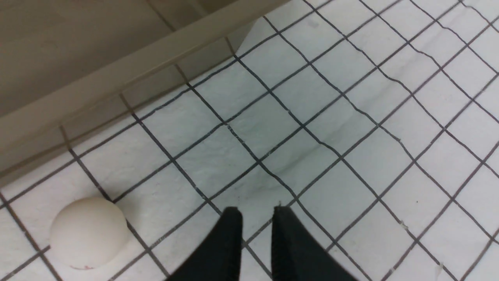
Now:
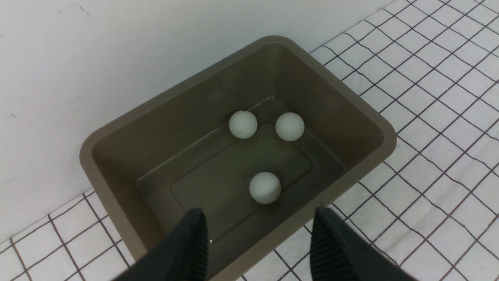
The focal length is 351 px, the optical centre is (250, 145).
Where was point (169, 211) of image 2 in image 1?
out of view
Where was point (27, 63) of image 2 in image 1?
out of view
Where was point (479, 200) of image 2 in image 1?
[419, 115]
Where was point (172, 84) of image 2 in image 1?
out of view
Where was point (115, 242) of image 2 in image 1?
out of view
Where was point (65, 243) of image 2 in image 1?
out of view
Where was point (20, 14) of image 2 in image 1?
out of view
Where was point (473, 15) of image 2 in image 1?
out of view
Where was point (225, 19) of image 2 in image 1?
out of view
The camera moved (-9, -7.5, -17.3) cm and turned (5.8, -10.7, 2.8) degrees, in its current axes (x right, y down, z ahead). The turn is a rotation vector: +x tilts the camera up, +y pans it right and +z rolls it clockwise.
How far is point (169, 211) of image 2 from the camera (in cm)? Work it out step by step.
Same point in image 1: out of view, so can't triangulate
Estimated depth: about 45.0 cm
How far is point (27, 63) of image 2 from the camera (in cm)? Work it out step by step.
Same point in image 1: out of view, so can't triangulate
Estimated depth: about 31.0 cm
